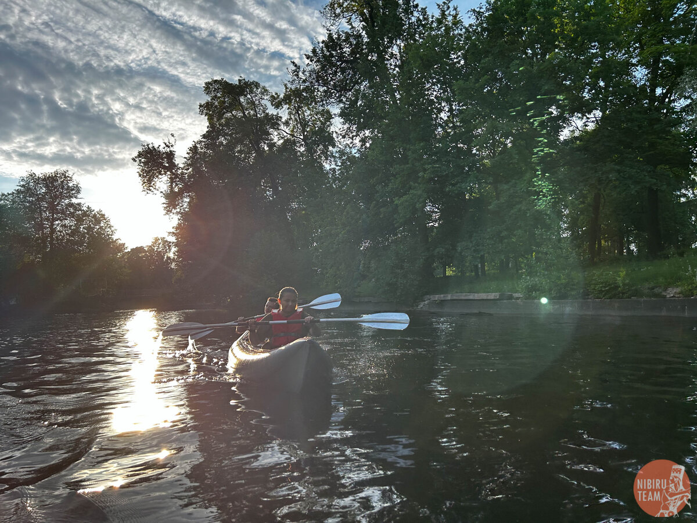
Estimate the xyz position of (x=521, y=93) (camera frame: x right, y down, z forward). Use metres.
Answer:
(8.00, -7.76, 22.30)

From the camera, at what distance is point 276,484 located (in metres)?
4.10

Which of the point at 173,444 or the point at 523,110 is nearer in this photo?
the point at 173,444

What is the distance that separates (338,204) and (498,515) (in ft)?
89.4

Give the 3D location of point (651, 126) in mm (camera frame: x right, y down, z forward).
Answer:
(13962, -6198, 22281)

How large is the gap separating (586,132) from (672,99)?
160 inches

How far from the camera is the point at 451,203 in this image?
27812 mm

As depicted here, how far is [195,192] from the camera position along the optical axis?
1642 inches

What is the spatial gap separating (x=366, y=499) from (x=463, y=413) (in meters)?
2.71

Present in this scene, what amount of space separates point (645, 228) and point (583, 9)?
1670 centimetres

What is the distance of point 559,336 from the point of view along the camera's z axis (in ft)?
41.5

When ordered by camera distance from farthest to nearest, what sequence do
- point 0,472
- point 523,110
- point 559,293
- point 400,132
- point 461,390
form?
point 400,132, point 523,110, point 559,293, point 461,390, point 0,472

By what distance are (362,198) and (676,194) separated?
69.3 feet

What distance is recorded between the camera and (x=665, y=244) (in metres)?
30.6

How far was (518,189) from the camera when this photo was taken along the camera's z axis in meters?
21.9

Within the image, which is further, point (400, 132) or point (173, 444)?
point (400, 132)

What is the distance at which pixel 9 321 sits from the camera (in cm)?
2870

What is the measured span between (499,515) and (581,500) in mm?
681

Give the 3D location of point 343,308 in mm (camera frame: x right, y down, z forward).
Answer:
(-298, 2826, 29219)

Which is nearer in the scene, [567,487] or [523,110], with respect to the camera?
[567,487]

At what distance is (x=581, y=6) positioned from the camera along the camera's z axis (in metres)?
22.3

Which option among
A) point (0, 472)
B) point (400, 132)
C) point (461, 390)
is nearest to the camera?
point (0, 472)

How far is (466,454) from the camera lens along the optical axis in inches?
185
